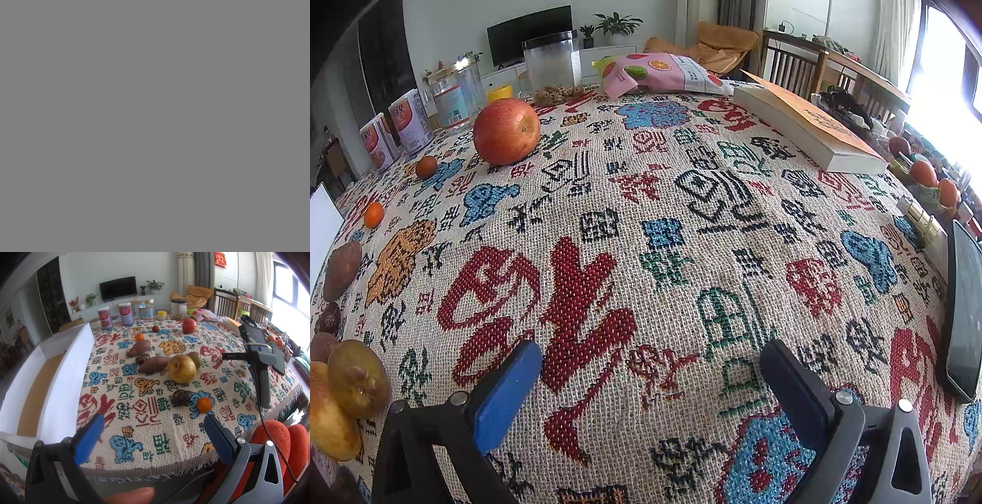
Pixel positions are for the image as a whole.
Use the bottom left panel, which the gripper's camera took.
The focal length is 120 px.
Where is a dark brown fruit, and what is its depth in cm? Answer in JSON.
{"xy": [180, 397], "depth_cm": 22.1}
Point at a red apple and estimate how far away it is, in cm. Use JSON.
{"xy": [188, 325], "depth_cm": 43.0}
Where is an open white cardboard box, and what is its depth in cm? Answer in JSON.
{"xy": [63, 372], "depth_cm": 20.8}
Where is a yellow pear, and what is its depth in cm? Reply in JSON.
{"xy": [181, 368], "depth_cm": 24.7}
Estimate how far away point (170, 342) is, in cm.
41.9
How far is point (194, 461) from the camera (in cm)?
16.4
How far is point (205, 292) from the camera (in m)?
1.730
